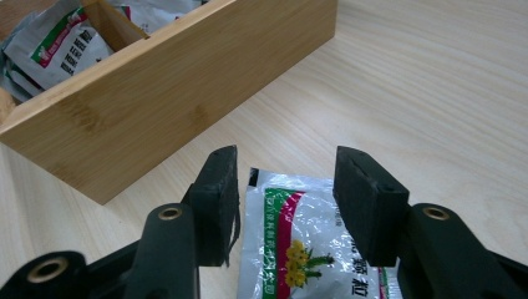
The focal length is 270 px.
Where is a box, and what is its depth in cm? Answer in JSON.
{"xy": [100, 128], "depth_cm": 14.2}
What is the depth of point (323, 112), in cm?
19.5
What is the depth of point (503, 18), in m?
0.23
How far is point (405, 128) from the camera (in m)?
0.18
